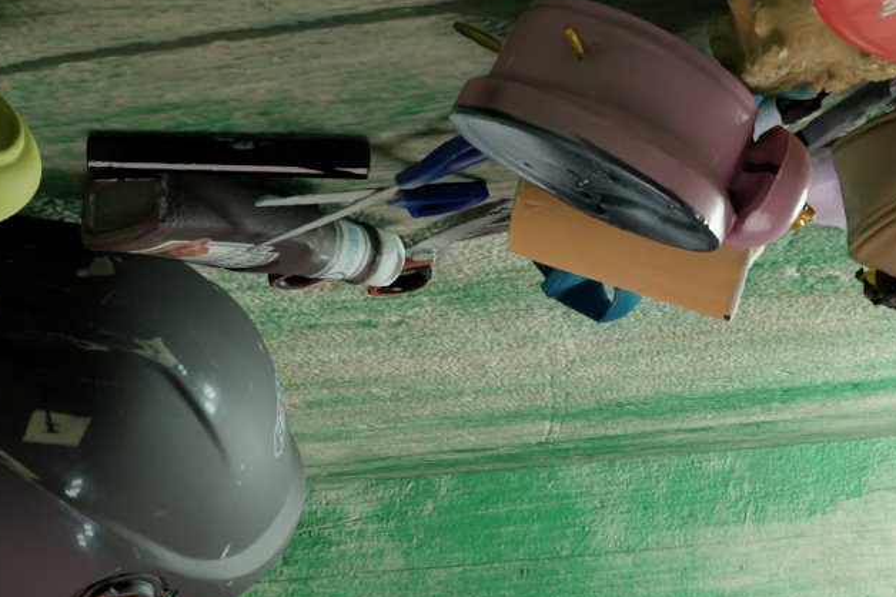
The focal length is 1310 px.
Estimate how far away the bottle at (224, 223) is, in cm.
73.1
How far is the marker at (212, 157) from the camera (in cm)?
63.7
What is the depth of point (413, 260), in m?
0.856
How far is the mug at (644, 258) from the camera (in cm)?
68.2
